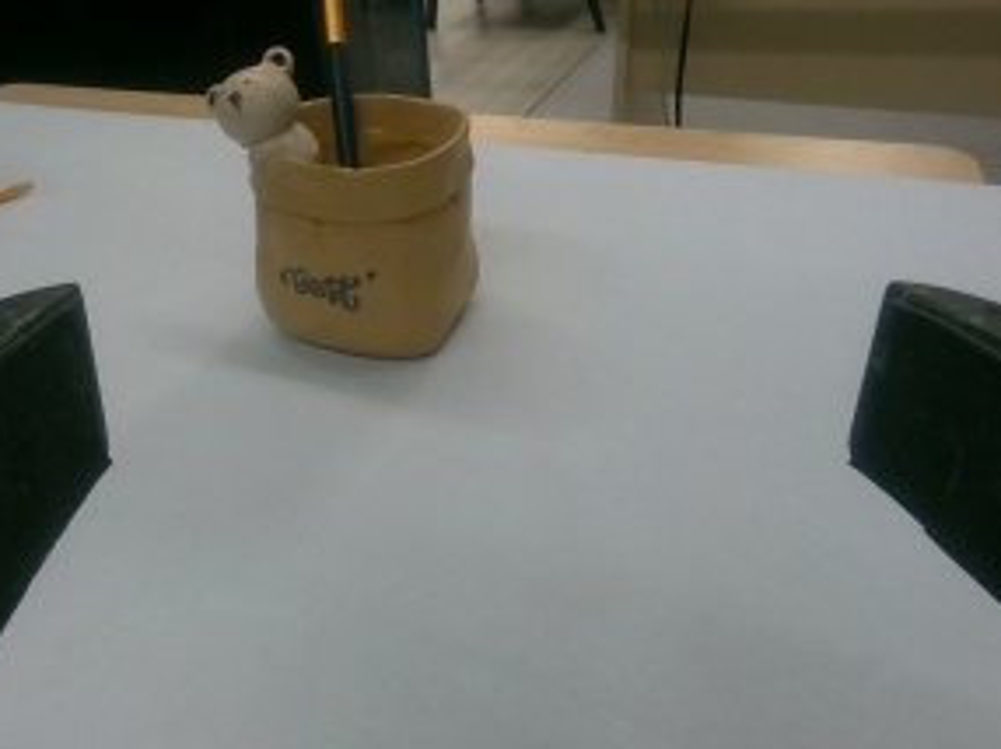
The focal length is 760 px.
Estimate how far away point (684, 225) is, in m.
0.348
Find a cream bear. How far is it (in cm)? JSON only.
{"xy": [260, 106], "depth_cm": 24.3}
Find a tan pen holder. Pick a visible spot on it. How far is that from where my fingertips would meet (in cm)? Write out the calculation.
Where the fingertips would meet: pixel (482, 373), depth ≈ 11.2 cm
Tan pen holder: pixel (365, 229), depth ≈ 25.0 cm
Forward = object depth - fingertip depth = 25.0 - 11.2 = 13.8 cm
Right of the fingertips ≈ -2.7 cm
Down from the fingertips ≈ -3.9 cm
Total distance = √(forward² + right² + down²) = √(13.8² + (-2.7)² + (-3.9)²) = 14.6 cm
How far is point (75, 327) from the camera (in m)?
0.085
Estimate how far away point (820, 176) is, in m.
0.376
